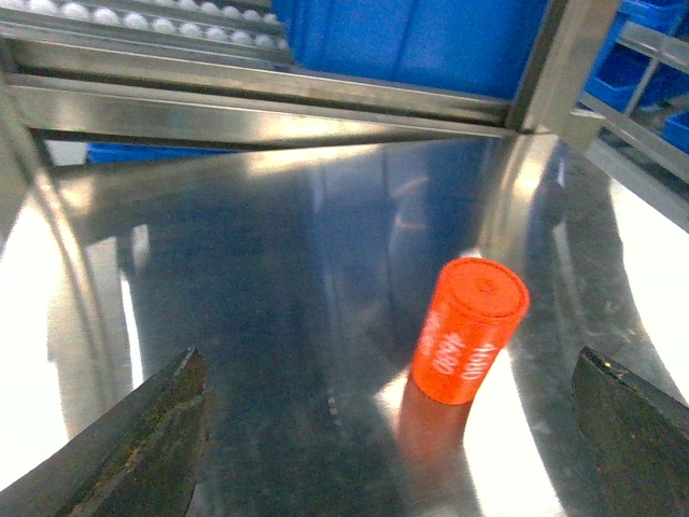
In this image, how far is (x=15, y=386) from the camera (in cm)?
25.5

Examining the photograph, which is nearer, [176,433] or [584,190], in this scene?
[176,433]

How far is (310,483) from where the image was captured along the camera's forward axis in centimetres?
22.7

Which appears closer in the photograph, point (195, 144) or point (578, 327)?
point (578, 327)

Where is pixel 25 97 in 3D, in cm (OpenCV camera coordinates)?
(-30.1, -15.6, 39.7)

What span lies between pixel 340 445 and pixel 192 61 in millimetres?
418

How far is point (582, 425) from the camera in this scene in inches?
3.82

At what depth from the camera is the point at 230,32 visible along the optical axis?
68.7cm

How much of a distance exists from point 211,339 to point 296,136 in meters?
0.294

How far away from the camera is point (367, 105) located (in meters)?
0.540

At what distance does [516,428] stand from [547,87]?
1.498ft

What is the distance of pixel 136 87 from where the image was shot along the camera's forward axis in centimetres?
44.0

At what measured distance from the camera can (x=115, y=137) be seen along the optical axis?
45.6 centimetres

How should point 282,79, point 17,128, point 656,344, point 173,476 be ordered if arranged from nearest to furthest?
point 173,476 → point 656,344 → point 17,128 → point 282,79

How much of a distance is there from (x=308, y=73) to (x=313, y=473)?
437mm

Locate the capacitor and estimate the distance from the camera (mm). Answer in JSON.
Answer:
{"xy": [470, 331], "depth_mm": 224}

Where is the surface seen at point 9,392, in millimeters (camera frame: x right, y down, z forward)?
(-201, 74, 252)

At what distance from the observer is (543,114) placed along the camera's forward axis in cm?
57.3
